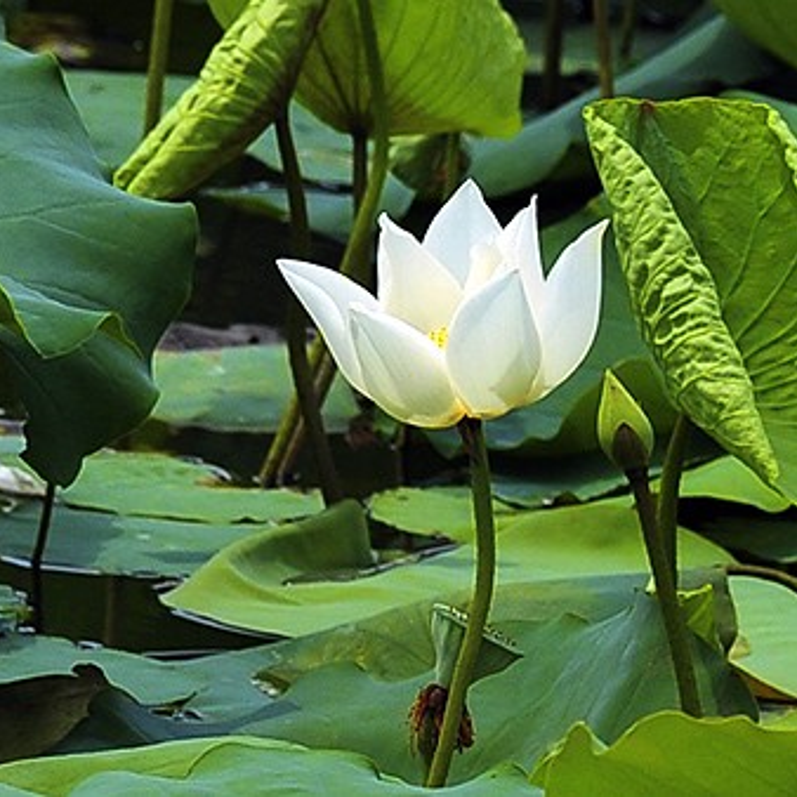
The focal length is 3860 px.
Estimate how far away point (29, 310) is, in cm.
233.6
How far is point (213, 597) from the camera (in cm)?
277.5
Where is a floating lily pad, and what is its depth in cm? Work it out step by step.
Location: (357, 583)
Edges: (163, 597), (715, 545)
Span in the image = √((715 − 163)² + (597 − 545)²) = 554 px
Real span ≈ 41.0 cm
Distance from the camera = focal length × real span / span in the image = 3860 × 41.0 / 554 = 285.7 cm
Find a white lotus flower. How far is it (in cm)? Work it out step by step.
Location: (458, 314)
Edges: (321, 331), (600, 295)
Span in the image = √((600 − 321)² + (331 − 295)²) = 281 px
Real span ≈ 14.8 cm
Distance from the camera = focal length × real span / span in the image = 3860 × 14.8 / 281 = 203.3 cm
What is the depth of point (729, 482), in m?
2.993
